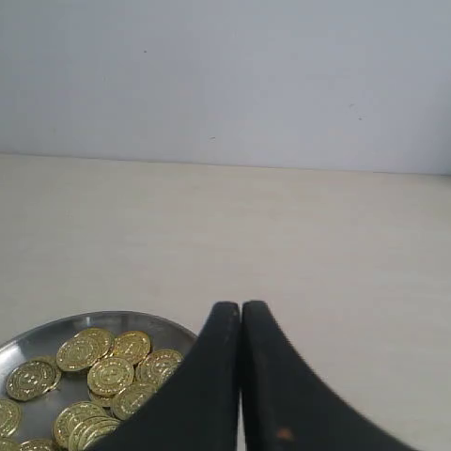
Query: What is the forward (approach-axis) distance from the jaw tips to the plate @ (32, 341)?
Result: Measured along the approach axis, the fingertips are short of the plate @ (32, 341) by 21.7 cm.
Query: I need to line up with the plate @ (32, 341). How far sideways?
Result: The lateral offset of the plate @ (32, 341) from the gripper fingertips is 16.4 cm left.
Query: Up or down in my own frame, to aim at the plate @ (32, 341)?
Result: From the wrist cam's viewpoint, getting the tool on the plate @ (32, 341) means going down.
